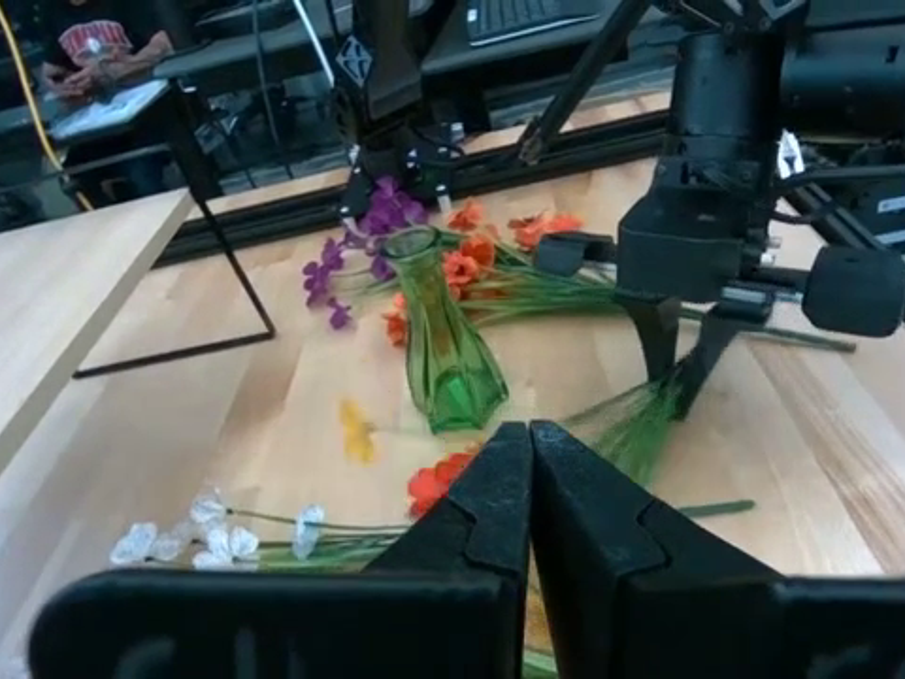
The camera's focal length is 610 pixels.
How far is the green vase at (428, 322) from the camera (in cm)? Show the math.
Physical span: about 13.8 cm
Edges: (390, 236), (476, 429)
Span in pixels = sqrt((476 - 390)^2 + (429 - 236)^2) = 211 px
Distance = focal length * physical span / span in pixels = 610 * 13.8 / 211 = 39.9 cm
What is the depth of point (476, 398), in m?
0.399
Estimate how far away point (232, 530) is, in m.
0.357
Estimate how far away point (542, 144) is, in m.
0.654
